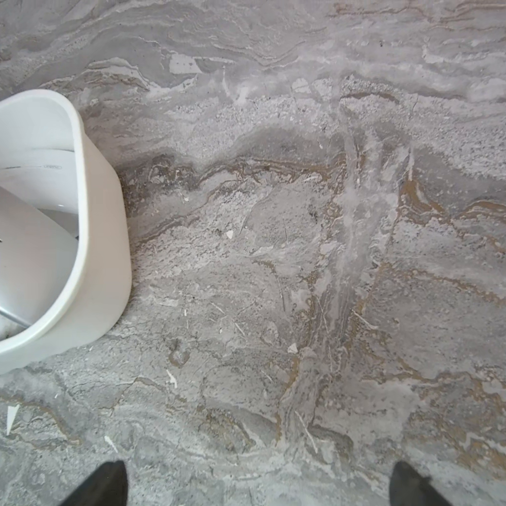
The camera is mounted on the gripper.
Compute the lateral displacement of the white storage box @ 77,324 from the center of the fingertips. (Unit: mm) No need to be exact. Answer: 106 mm to the left.
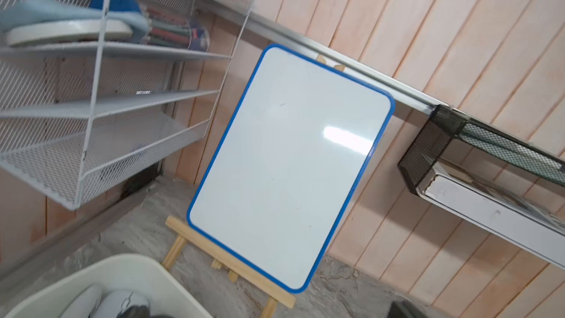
Compute the lateral displacement of the storage box @ 457,190 from the center of the fingertips. (Unit: mm) No need to be exact. Answer: 270 mm to the right.
